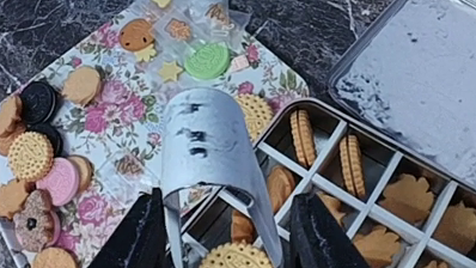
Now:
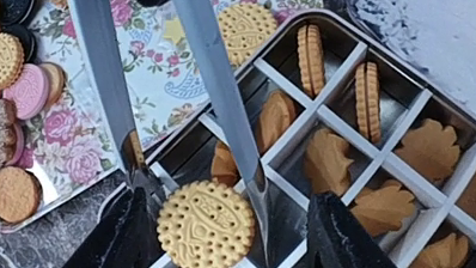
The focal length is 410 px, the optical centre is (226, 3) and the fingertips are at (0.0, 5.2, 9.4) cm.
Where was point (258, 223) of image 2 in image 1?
out of view
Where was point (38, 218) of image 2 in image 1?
out of view
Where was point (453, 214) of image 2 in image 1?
[431, 246]
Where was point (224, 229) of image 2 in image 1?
out of view
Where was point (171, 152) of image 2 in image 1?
[197, 223]
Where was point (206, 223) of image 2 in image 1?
out of view
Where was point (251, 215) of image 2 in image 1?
out of view
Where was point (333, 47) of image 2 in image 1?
[320, 124]
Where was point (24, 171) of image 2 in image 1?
[64, 250]
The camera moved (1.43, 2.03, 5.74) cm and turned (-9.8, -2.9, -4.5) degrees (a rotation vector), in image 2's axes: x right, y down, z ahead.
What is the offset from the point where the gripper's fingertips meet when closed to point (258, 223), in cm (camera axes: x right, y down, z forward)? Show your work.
Match in image 1: out of view, so can't triangulate
Depth ≈ 18.0 cm
Right of the camera ≈ 1.6 cm
Down from the camera ≈ 10.7 cm
Offset = (right, down, depth) - fingertips = (1.6, 10.7, 18.0) - (0.0, 5.2, 9.4) = (1.6, 5.5, 8.6) cm
Would the fingertips close on that exact spot? no
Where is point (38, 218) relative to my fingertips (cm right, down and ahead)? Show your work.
Match in image 1: out of view, so can't triangulate
Depth ≈ 24.4 cm
Right of the camera ≈ -13.4 cm
Down from the camera ≈ 15.3 cm
Offset = (right, down, depth) - fingertips = (-13.4, 15.3, 24.4) - (0.0, 5.2, 9.4) = (-13.4, 10.1, 15.0) cm
Would the fingertips close on that exact spot? no
